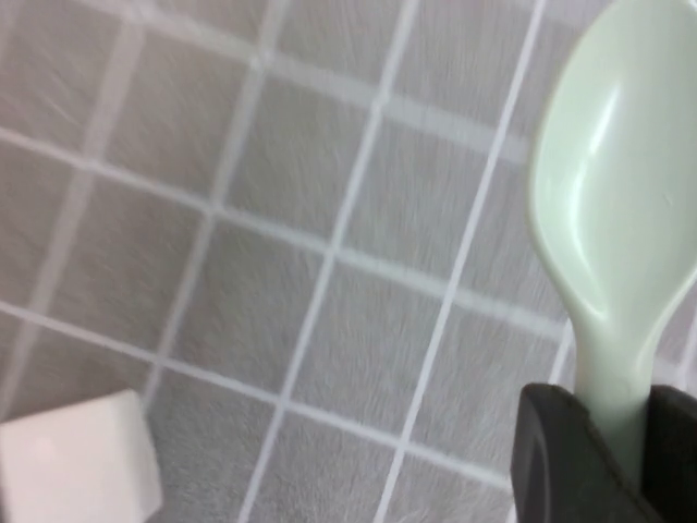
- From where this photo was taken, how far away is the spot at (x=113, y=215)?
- 19.7 cm
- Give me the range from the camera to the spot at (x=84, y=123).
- 19.4 cm
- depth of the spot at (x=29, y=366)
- 19.5 cm
